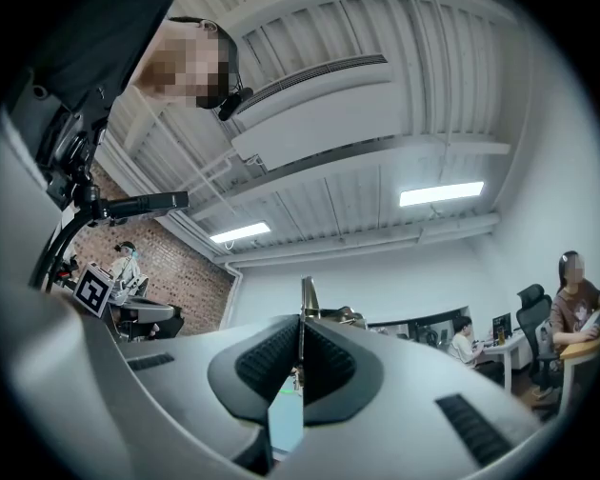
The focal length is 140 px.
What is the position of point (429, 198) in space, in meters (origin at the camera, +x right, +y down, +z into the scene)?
(1.275, -0.407, 1.107)

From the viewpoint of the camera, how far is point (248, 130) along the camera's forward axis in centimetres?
104.2

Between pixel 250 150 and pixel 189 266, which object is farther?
pixel 189 266

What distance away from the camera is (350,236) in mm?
1968

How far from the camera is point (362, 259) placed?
2.395 meters

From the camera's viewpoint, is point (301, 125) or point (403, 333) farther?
point (403, 333)

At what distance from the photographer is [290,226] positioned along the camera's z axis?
2493 millimetres

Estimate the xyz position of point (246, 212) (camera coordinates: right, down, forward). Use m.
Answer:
(-0.898, -0.453, 2.293)

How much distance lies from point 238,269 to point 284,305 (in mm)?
1470

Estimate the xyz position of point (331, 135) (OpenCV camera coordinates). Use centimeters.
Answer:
(27.2, -89.1, 105.3)

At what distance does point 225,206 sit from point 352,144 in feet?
5.753

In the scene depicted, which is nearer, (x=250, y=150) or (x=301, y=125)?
(x=301, y=125)

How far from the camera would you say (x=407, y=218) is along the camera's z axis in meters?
2.010

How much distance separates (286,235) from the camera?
2725 mm

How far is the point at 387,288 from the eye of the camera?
1.976 meters

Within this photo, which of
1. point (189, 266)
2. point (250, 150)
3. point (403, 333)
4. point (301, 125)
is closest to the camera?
point (301, 125)

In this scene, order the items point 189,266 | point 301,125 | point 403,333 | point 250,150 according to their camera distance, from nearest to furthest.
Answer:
1. point 301,125
2. point 250,150
3. point 403,333
4. point 189,266

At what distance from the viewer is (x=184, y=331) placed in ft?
6.045

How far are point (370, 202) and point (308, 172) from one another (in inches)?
42.25

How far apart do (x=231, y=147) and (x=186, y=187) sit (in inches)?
42.50

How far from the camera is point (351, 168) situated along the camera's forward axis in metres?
1.271

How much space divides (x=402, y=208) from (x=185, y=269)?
3.772 meters

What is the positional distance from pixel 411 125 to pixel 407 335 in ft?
9.041
